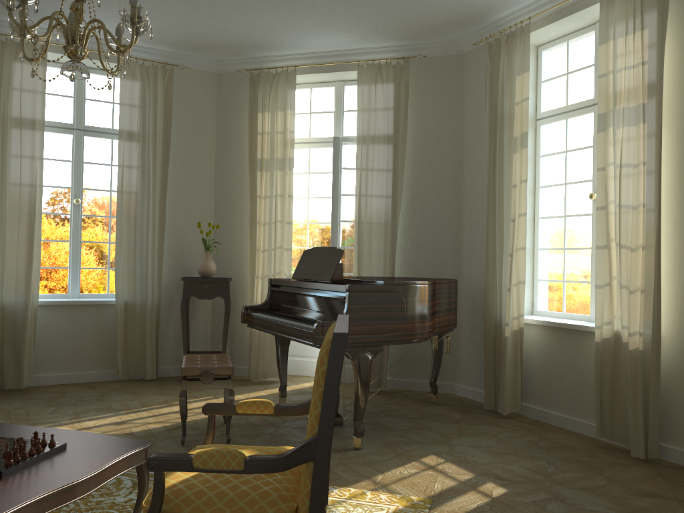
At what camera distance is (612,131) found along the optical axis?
14.4 feet

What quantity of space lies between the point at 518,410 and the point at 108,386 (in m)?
4.00

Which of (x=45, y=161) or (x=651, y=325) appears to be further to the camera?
(x=45, y=161)

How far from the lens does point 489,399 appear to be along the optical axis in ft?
17.4

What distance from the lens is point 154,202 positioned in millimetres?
6375

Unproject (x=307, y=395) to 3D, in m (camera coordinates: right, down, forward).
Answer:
(-0.34, 1.37, 5.84)

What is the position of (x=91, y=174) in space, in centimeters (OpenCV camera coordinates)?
(-277, -90, 654)

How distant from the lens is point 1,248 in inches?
225

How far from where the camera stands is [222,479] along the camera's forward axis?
1967 mm

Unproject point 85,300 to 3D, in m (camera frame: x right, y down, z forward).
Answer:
(-2.67, 0.46, 6.17)

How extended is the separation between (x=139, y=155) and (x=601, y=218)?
4583 millimetres

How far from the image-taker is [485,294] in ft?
17.6

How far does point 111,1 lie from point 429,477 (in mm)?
4766

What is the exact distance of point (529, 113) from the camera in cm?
556

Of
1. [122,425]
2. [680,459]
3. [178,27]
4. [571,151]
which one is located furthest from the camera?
[178,27]

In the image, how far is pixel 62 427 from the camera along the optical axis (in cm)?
453

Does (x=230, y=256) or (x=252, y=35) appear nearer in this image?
(x=252, y=35)

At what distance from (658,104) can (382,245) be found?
290cm

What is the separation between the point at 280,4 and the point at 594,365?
4.04m

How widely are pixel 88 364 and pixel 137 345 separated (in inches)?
20.8

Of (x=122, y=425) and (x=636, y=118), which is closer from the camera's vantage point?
(x=636, y=118)

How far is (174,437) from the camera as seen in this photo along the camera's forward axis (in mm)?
4333

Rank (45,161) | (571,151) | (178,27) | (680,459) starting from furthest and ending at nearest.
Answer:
1. (45,161)
2. (178,27)
3. (571,151)
4. (680,459)
